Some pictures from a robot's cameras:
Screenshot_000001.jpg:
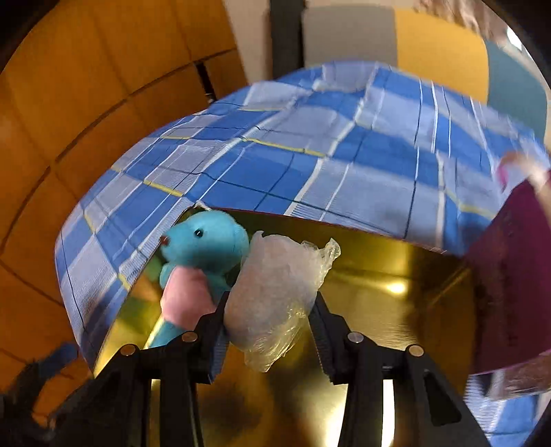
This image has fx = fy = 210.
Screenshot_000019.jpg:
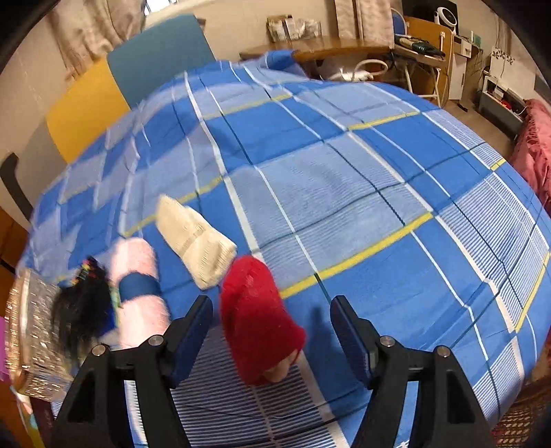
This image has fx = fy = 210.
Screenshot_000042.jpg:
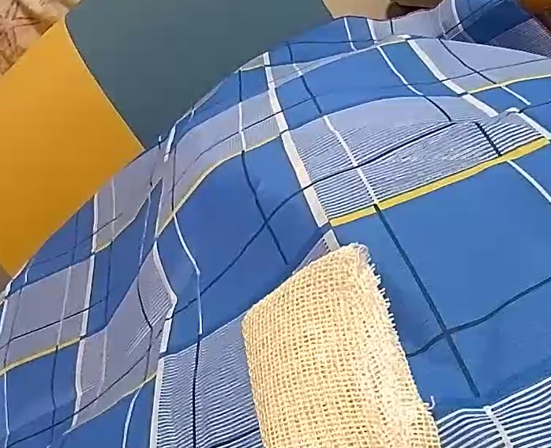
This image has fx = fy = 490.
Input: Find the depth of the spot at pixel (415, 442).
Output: Roughly 9.7 centimeters.
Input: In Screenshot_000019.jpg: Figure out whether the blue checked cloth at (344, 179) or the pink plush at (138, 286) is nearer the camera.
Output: The pink plush is closer.
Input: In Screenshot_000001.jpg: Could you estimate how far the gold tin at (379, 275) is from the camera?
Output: Somewhere near 16.9 centimeters.
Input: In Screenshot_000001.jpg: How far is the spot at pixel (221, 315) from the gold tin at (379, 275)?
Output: Around 14.3 centimeters.
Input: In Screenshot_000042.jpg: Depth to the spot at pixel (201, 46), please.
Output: Around 76.7 centimeters.
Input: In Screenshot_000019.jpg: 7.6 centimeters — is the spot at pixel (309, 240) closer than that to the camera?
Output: no
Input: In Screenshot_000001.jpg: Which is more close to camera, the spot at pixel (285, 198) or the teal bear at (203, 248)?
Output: Should be the teal bear at (203, 248).
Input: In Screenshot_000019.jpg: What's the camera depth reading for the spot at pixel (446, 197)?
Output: About 16.5 centimeters from the camera.
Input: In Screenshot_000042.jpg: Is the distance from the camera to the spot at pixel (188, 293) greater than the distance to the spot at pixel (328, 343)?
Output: yes
